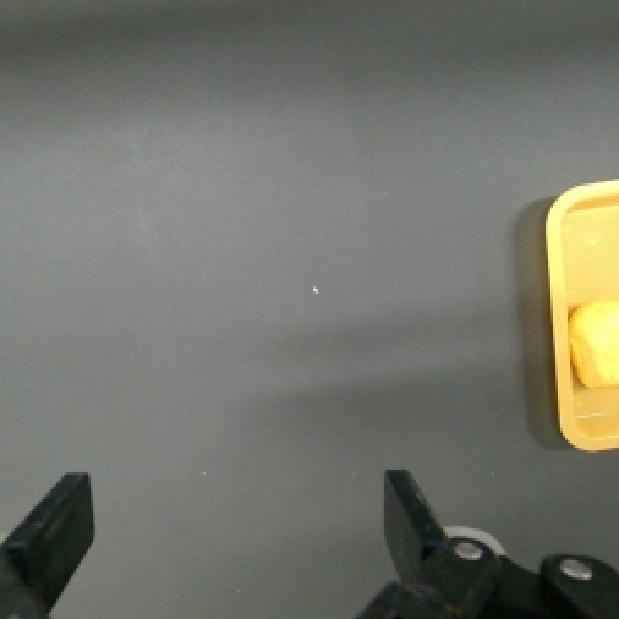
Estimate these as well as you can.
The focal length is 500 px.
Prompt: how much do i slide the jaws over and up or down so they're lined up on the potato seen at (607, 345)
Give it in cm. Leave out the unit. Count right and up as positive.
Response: +32.5, +0.8

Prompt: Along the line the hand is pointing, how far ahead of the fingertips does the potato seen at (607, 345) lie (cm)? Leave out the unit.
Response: 30.2

